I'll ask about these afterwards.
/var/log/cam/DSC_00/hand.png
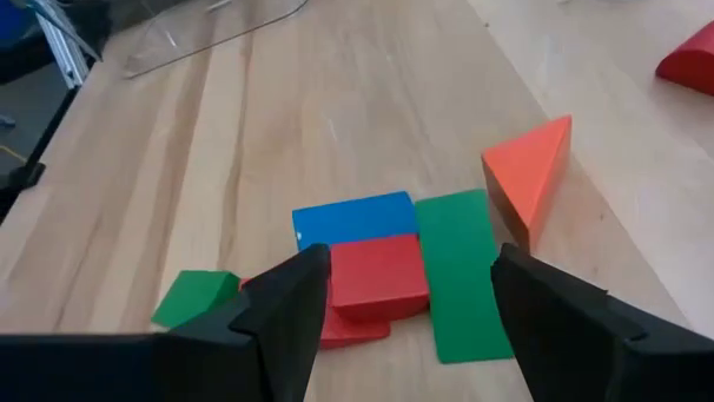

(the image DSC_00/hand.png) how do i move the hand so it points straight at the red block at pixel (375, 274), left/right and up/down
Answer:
left: 12 millimetres, down: 30 millimetres
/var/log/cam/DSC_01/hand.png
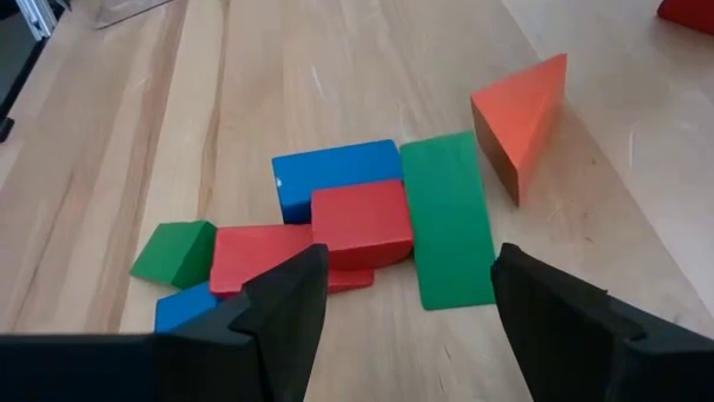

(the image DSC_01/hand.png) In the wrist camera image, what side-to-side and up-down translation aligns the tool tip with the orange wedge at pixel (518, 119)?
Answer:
right: 42 millimetres, up: 31 millimetres
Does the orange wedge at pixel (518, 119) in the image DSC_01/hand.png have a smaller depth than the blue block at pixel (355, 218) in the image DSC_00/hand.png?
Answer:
yes
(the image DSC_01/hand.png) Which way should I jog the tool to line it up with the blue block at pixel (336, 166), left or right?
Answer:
left
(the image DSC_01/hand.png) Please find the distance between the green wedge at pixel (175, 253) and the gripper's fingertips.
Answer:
120 millimetres
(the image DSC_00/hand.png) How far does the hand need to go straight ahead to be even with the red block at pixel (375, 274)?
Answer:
38 millimetres
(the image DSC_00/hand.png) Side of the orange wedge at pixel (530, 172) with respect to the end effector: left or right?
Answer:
right
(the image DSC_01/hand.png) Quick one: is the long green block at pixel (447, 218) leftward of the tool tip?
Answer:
no
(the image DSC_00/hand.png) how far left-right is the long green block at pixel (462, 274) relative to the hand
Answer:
right: 23 millimetres
